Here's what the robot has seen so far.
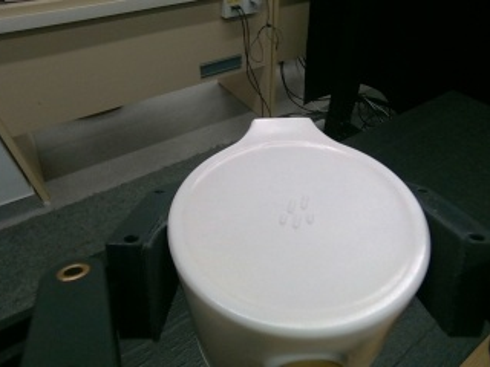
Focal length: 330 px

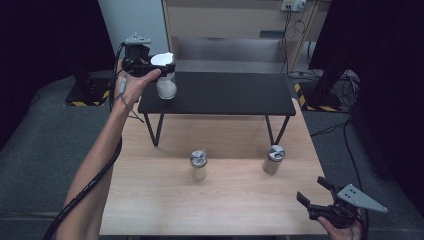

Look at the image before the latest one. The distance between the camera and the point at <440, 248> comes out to 7.7 cm.
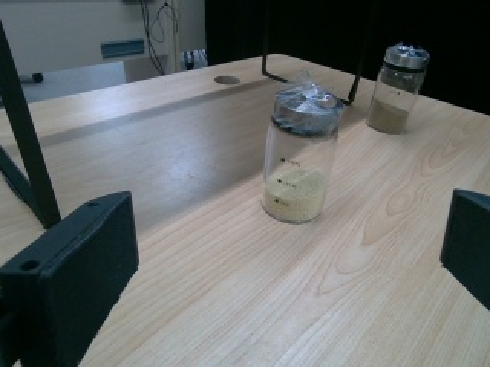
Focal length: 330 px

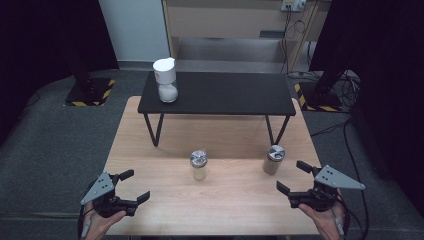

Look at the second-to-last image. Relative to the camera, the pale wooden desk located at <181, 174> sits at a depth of 39.0 cm.
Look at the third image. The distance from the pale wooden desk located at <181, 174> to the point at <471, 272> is 33.5 cm.
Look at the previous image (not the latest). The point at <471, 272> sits 8.5 cm from the camera.
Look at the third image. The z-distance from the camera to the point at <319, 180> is 30.2 cm.
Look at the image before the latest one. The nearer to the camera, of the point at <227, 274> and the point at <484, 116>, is the point at <227, 274>.
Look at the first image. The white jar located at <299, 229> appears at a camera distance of 7.6 cm.
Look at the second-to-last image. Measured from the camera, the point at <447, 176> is 42.1 cm away.
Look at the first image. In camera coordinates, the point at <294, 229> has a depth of 7.6 cm.
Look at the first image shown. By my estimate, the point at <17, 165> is 133.9 cm from the camera.
